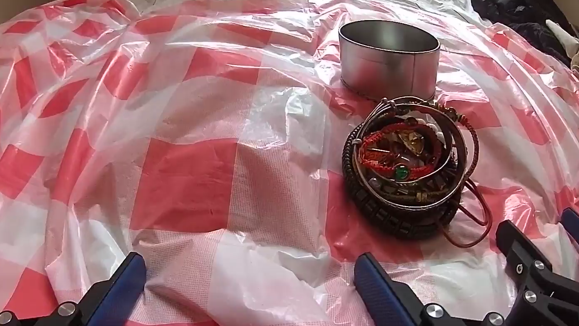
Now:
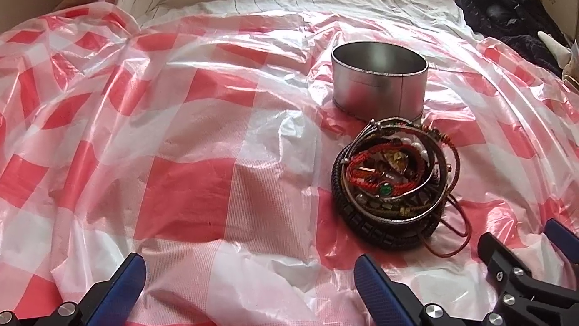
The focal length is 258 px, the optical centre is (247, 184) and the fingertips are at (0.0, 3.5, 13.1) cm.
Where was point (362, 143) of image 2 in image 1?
[375, 122]
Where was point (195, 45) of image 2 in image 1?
[195, 25]
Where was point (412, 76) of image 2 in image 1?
[423, 54]
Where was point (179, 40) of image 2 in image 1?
[179, 22]
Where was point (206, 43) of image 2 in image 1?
[207, 23]
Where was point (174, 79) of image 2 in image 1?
[173, 59]
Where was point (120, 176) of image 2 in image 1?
[114, 160]
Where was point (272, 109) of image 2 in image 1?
[277, 86]
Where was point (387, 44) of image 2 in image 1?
[396, 23]
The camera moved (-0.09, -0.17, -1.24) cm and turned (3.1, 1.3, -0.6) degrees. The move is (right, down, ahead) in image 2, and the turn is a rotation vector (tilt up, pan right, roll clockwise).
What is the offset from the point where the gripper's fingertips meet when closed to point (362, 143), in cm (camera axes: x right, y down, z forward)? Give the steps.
Same point in image 1: (375, 122)
Lens distortion: too large to triangulate
Depth by eye ≈ 15.1 cm
Right of the camera ≈ 7.3 cm
Down from the camera ≈ -2.6 cm
Offset = (right, down, depth) − fingertips = (7.3, -2.6, 15.1) − (0.0, 3.5, 13.1) = (7.3, -6.1, 2.0) cm
Between the fingers? no
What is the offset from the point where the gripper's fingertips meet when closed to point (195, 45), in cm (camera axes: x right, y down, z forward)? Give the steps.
Same point in image 1: (195, 25)
Lens distortion: too large to triangulate
Depth by eye ≈ 25.5 cm
Right of the camera ≈ -5.9 cm
Down from the camera ≈ -15.6 cm
Offset = (right, down, depth) − fingertips = (-5.9, -15.6, 25.5) − (0.0, 3.5, 13.1) = (-5.9, -19.1, 12.4) cm
Between the fingers? no
